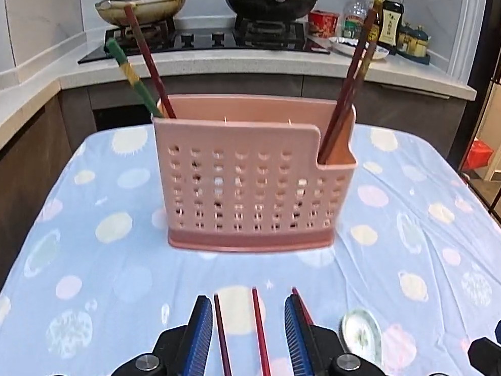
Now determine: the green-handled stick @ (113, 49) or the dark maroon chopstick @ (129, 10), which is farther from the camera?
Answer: The dark maroon chopstick
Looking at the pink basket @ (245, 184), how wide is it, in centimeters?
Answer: 17.7 centimeters
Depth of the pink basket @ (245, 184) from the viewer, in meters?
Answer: 0.275 meters
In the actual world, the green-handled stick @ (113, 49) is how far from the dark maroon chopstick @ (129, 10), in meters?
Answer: 0.072 meters
